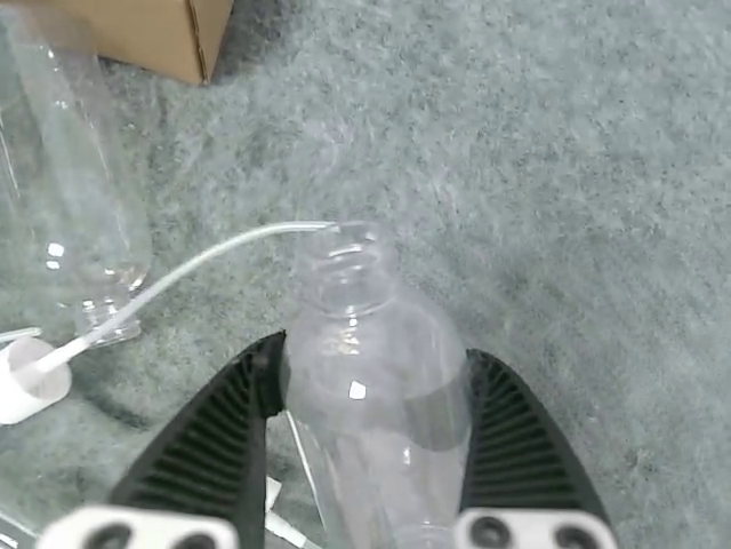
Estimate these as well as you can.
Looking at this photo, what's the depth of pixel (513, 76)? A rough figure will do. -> About 0.25 metres.
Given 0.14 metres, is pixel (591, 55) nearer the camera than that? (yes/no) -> no
